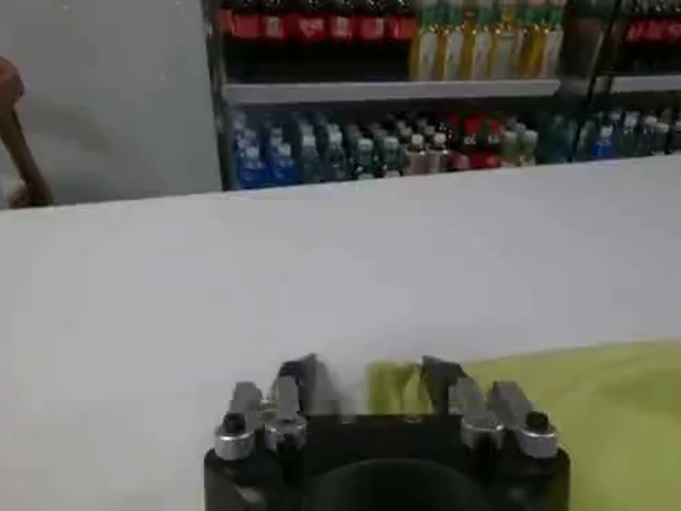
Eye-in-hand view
| which nearer the surface at (x=500, y=227) or the surface at (x=261, y=170) | The surface at (x=500, y=227). |
| 3D distance between the surface at (x=261, y=170) and the surface at (x=459, y=322) | 0.960 meters. |
| viewer distance to the surface at (x=583, y=429) | 0.203 meters. |
| d_depth(the surface at (x=97, y=118), the surface at (x=459, y=322)) | 1.257 meters. |
| the surface at (x=416, y=165) camera distance | 1.251 meters. |
